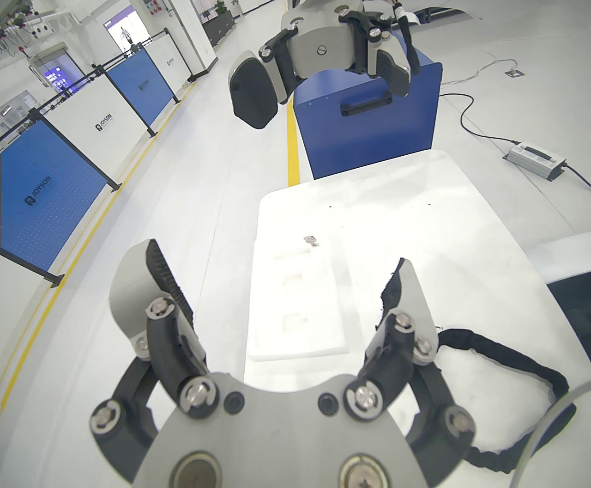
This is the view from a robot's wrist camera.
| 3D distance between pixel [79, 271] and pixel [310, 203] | 2574 millimeters. |
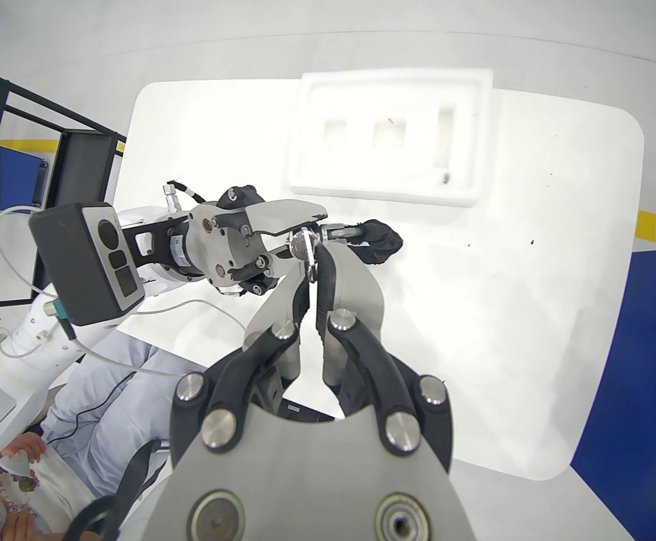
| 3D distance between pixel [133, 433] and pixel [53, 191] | 970 millimeters. |
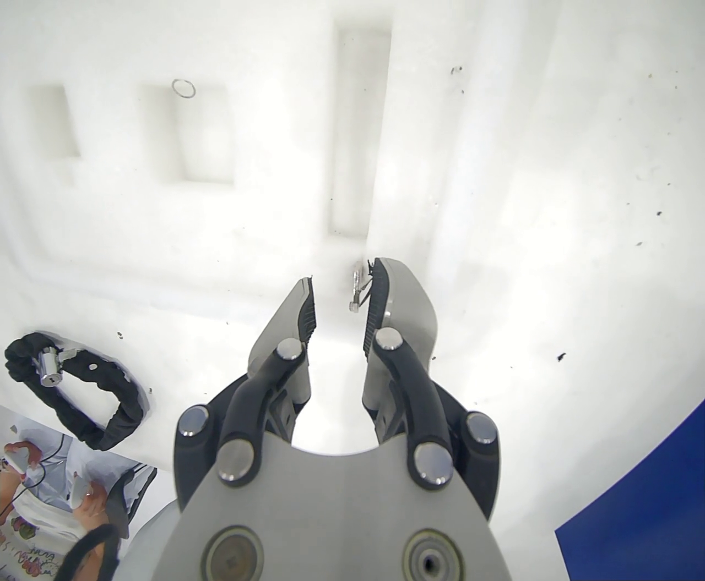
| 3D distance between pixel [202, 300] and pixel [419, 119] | 162 millimeters. |
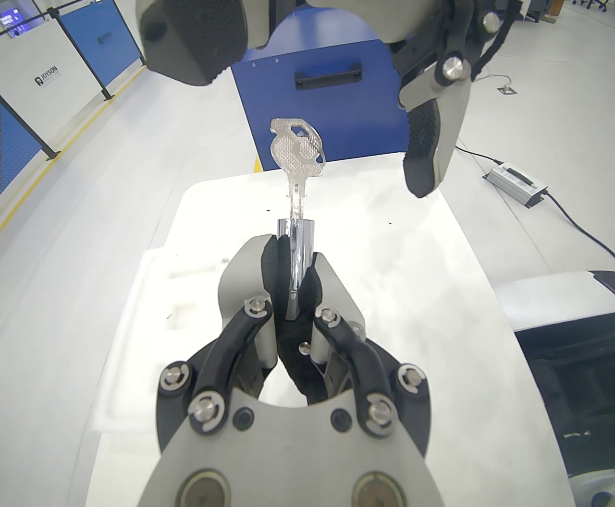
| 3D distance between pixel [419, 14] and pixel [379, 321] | 332 millimeters. |
